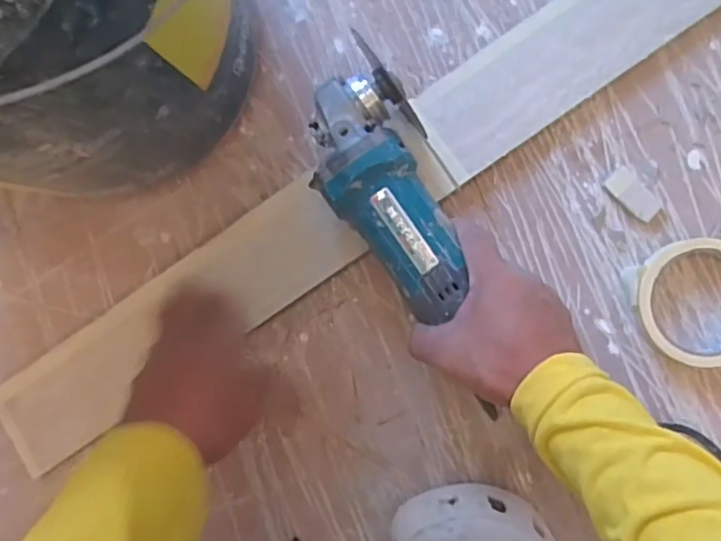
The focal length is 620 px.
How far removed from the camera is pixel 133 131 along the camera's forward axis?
407mm

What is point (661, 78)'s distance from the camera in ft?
1.56

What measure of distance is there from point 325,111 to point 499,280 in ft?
0.56

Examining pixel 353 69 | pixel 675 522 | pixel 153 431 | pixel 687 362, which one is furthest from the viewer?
pixel 353 69

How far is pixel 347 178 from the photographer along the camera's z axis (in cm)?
42.9

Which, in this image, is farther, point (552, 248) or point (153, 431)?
point (552, 248)

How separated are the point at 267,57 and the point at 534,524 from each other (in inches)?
17.13

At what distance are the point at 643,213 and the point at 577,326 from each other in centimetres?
10.3

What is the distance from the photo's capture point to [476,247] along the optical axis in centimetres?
42.2

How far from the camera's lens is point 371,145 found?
16.75 inches

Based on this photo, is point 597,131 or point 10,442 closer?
point 597,131

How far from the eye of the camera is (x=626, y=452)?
0.32 metres

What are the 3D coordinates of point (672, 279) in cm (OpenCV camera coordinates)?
(24.9, 0.7, 47.4)

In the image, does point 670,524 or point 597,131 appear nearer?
point 670,524

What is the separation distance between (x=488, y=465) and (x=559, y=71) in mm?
322

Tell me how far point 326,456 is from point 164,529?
0.20 meters

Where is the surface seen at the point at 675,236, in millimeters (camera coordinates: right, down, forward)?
(250, -27, 471)

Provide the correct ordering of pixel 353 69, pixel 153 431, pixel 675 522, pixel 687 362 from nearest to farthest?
pixel 675 522 → pixel 153 431 → pixel 687 362 → pixel 353 69

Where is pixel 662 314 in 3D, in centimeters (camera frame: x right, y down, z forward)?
(24.0, 3.5, 47.4)

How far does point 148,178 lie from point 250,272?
10.7cm

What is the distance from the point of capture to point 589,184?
0.48 metres

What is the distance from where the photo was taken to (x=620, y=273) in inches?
18.80

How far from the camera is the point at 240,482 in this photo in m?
0.52
